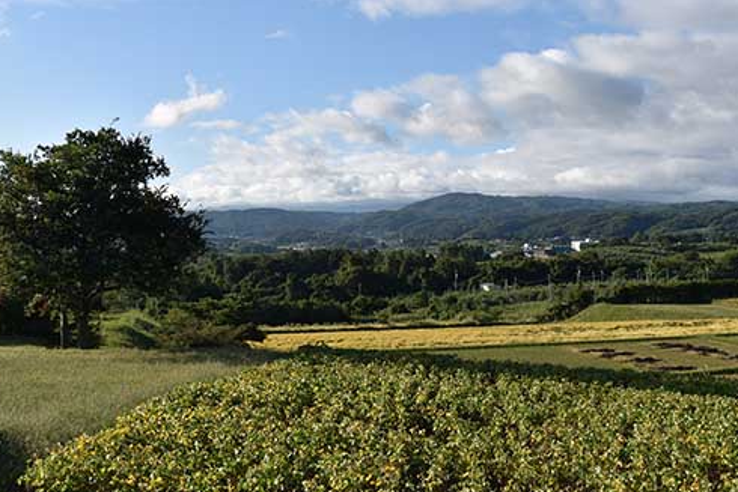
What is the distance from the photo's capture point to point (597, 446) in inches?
386

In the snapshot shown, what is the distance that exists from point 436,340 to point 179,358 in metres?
28.7

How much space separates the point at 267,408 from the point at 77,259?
1604 centimetres

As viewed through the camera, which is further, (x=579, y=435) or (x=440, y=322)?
(x=440, y=322)

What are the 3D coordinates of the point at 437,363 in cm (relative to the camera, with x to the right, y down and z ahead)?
(187, 321, 1884)

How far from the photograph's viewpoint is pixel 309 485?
808 cm

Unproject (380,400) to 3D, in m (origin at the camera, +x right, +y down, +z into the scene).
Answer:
(0.22, 2.95, 13.16)

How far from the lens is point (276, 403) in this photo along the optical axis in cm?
1313

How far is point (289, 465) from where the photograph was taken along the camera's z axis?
8.81 meters

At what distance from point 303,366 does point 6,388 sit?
6826mm

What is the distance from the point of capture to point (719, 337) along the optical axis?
162 feet

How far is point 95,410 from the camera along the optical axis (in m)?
13.6

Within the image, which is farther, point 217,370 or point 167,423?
point 217,370

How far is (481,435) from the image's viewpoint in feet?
34.3

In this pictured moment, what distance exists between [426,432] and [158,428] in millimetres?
4386

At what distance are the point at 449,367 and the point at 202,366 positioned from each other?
7527 mm

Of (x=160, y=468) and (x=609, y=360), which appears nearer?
(x=160, y=468)

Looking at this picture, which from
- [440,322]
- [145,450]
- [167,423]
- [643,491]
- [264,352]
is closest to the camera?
[643,491]

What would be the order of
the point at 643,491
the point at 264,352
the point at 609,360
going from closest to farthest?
the point at 643,491, the point at 264,352, the point at 609,360

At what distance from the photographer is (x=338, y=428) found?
36.0 feet

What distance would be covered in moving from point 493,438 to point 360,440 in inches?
78.2

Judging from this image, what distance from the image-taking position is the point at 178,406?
512 inches

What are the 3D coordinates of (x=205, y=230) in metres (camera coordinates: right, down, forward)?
(-6.68, -0.60, 28.89)
